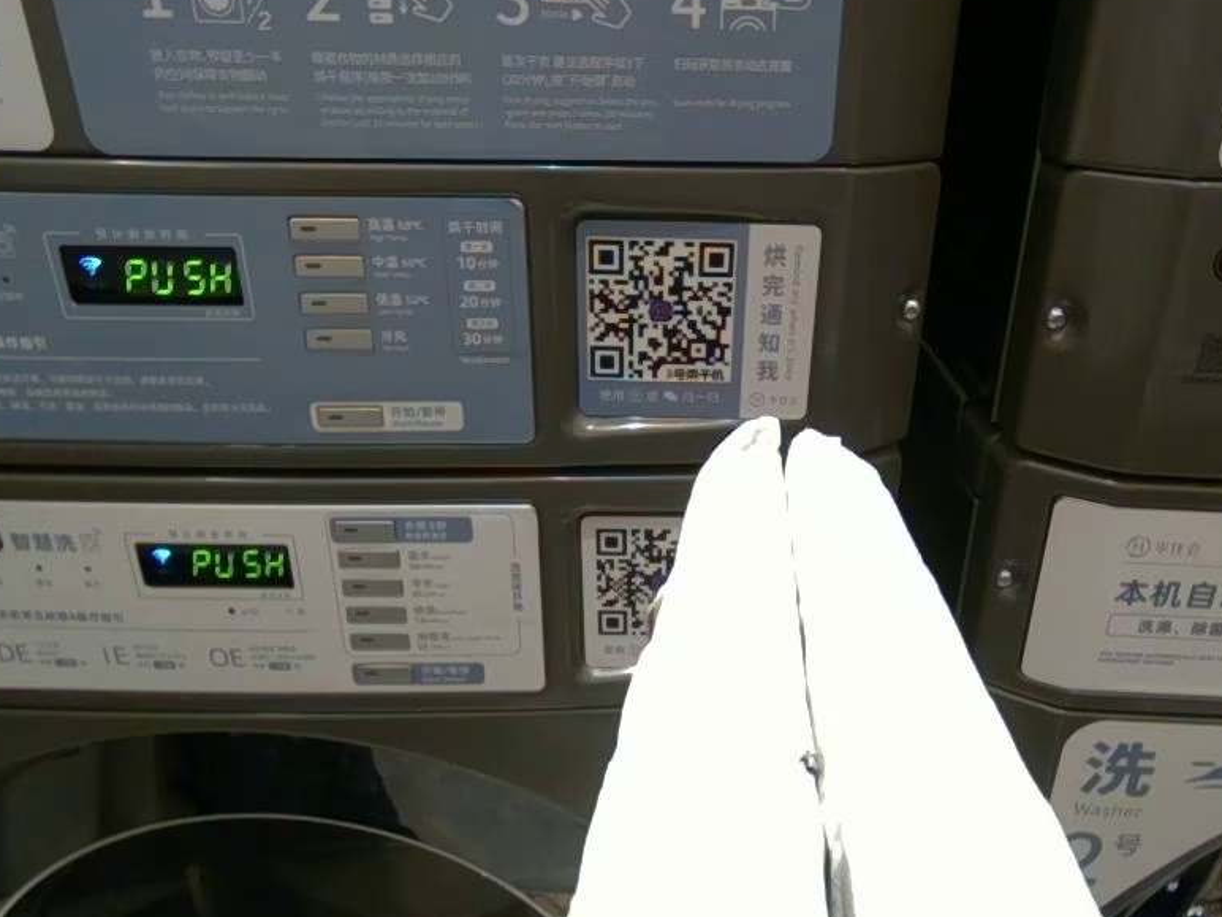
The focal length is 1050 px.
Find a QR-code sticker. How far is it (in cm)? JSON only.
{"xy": [627, 542], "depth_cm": 49.0}
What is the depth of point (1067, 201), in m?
0.44
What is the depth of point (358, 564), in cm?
48.3
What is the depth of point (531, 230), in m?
0.42
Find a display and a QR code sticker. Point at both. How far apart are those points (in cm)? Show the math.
Display: pixel (162, 277), depth ≈ 41.8 cm
QR code sticker: pixel (662, 281), depth ≈ 43.3 cm
Difference across the image ≈ 20.0 cm
Depth difference = 43.3 − 41.8 = 1.5 cm
Straight-line distance = √(difference across the image² + depth difference²) = √(20.0² + 1.5²) = 20.1 cm
